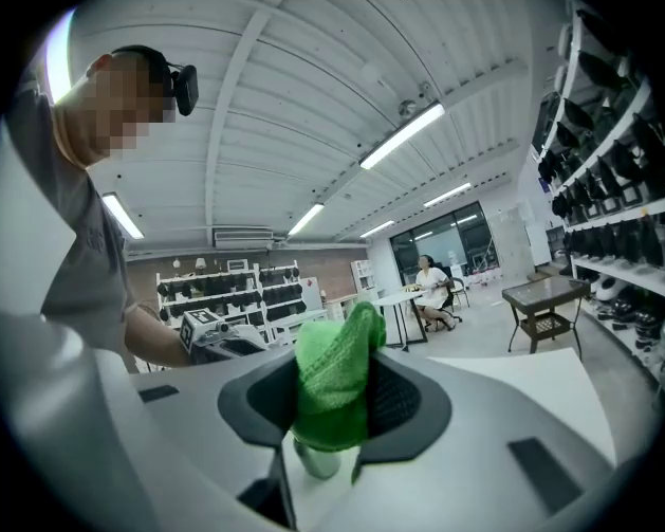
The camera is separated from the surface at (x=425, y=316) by 2.29 metres.
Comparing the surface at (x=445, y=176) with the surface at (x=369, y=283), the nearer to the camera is the surface at (x=445, y=176).
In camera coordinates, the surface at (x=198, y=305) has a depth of 2.47 metres.
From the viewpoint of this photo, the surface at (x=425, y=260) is 2.41 metres away.
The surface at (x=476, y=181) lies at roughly 3.08 metres from the camera.
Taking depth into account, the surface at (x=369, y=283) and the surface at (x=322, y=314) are 3.13 metres apart.
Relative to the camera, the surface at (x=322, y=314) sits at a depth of 2.58 metres.
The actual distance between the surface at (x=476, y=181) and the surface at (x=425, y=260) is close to 3.25 metres.
